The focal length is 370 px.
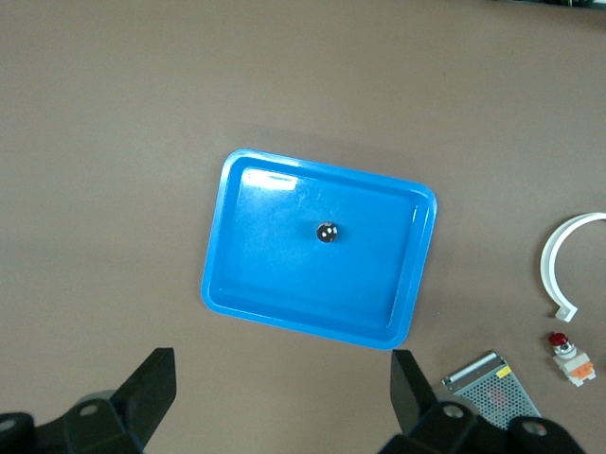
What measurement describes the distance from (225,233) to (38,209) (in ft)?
1.080

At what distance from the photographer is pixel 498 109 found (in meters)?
0.566

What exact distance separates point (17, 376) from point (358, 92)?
76.5cm

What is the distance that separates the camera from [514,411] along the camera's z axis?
0.566 m

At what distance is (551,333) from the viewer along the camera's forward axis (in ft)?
1.930

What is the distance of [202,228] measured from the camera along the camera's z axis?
1.990ft

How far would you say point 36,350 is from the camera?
639 millimetres

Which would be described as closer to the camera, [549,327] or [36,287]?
[549,327]

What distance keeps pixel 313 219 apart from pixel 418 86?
26.6 centimetres

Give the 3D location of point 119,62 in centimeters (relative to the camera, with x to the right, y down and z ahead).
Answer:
(-30.3, -27.4, 59.2)

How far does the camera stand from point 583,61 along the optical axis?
0.554m

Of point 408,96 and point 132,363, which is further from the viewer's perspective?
point 132,363

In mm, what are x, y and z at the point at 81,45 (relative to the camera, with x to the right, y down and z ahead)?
(-366, -303, 594)

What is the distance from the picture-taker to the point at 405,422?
125 millimetres

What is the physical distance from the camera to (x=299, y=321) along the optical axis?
1.931 feet

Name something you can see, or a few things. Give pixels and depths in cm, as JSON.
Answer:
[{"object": "capacitor", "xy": [327, 232], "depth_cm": 54.7}, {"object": "blue tray", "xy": [257, 285], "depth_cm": 60.8}]

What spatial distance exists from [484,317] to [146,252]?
0.568m
